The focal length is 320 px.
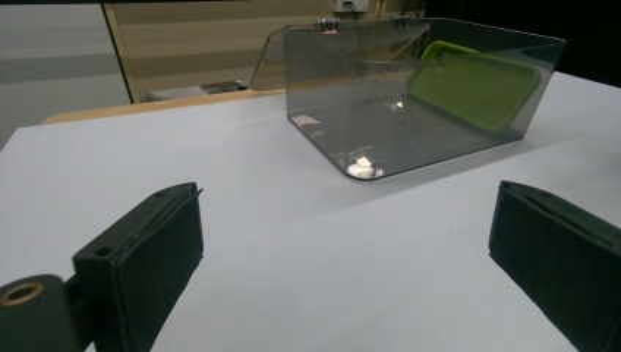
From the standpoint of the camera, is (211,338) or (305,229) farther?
(305,229)

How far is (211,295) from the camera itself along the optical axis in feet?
0.568

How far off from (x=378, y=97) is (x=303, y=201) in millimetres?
94

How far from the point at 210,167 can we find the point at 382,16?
1553 mm

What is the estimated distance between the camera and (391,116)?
239 millimetres

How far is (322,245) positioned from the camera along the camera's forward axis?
0.206m

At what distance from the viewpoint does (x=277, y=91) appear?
0.450m

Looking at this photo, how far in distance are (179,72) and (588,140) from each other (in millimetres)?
1324

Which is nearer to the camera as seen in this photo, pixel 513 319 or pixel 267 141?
pixel 513 319

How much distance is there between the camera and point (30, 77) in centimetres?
106.4

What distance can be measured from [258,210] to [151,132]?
0.590 ft

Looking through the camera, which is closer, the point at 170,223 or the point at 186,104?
the point at 170,223

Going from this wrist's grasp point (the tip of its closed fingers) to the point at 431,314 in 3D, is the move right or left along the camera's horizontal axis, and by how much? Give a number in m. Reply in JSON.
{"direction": "right", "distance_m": 0.054}

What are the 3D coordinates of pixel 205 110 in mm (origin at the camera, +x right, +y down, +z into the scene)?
(-128, -79, 386)

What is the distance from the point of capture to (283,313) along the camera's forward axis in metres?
0.165

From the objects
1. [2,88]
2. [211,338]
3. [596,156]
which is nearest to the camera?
[211,338]

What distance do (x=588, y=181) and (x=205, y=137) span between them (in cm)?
35.7

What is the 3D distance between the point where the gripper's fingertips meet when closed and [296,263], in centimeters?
9.3

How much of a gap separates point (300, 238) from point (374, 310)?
2.61 inches

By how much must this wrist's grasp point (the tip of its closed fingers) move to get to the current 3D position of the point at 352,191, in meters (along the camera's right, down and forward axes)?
(0.024, 0.005, 0.143)

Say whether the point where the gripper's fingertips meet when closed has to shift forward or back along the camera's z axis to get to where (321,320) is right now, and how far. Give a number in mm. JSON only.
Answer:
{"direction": "forward", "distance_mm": 49}

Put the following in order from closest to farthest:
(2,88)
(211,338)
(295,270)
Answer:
(211,338)
(295,270)
(2,88)

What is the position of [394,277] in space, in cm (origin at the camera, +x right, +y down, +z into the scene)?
(4.9, 6.0, 18.6)

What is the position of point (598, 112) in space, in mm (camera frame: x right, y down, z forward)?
(373, -83, 409)

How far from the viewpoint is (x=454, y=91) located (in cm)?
25.5

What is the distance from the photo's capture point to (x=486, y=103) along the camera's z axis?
0.281 meters

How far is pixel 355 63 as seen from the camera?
0.216 metres
